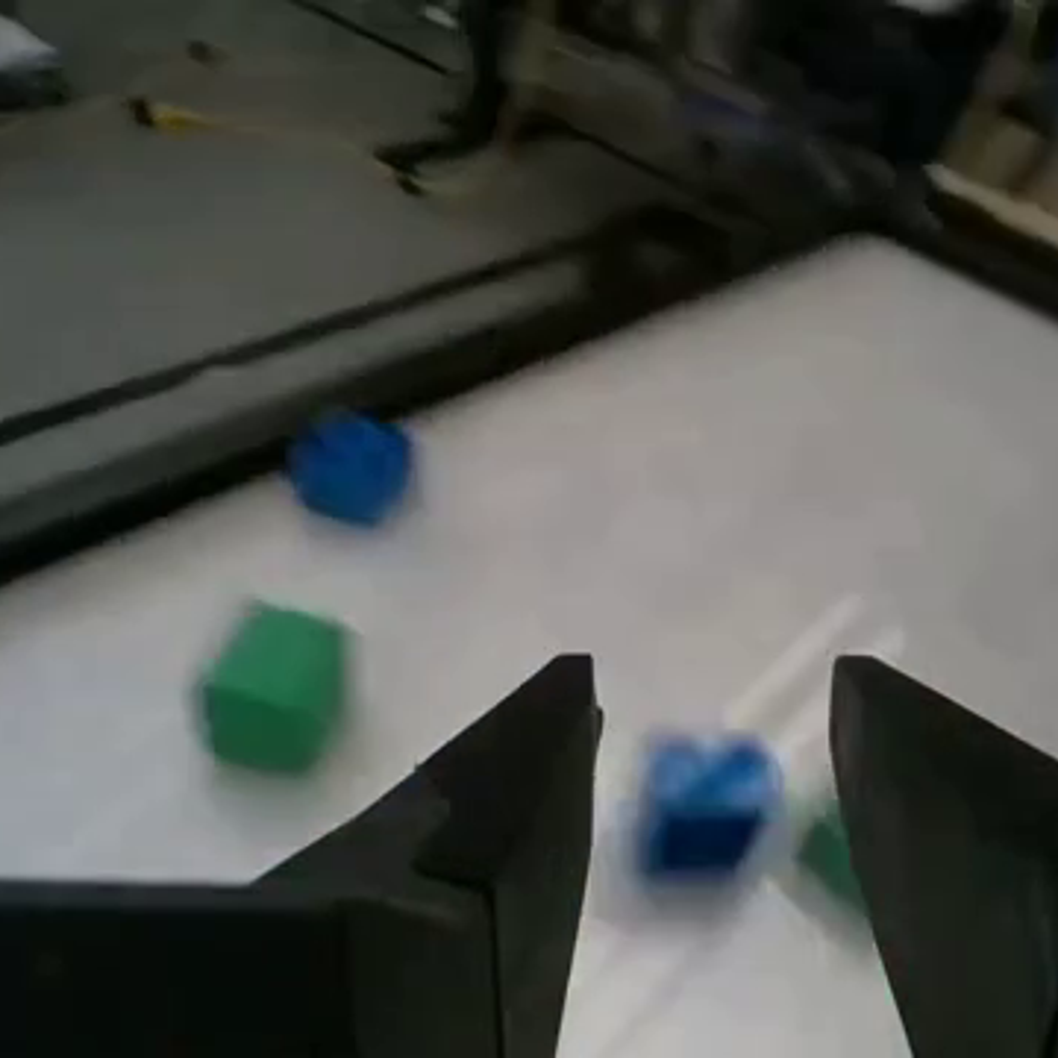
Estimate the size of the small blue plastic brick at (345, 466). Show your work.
Physical size ~ 3.8 cm
Endpoints: (293, 451), (403, 484)
Size in the image = sqrt((403 - 293)**2 + (484 - 451)**2) = 115 px
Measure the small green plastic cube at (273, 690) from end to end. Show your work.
Physical size ~ 4.1 cm
Endpoints: (257, 768), (290, 613)
Size in the image = sqrt((290 - 257)**2 + (768 - 613)**2) = 158 px
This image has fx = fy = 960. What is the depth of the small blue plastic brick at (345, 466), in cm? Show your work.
Distance = focal length * physical size / size in the image = 960 * 3.8 / 115 = 31.7 cm
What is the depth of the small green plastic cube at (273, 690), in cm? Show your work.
Distance = focal length * physical size / size in the image = 960 * 4.1 / 158 = 24.9 cm
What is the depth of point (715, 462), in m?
0.388
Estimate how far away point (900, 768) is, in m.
0.082
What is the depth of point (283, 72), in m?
3.068
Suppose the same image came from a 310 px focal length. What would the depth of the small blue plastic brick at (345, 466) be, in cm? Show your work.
Distance = focal length * physical size / size in the image = 310 * 3.8 / 115 = 10.2 cm
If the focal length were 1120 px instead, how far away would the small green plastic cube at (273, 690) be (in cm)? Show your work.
Distance = focal length * physical size / size in the image = 1120 * 4.1 / 158 = 29.1 cm
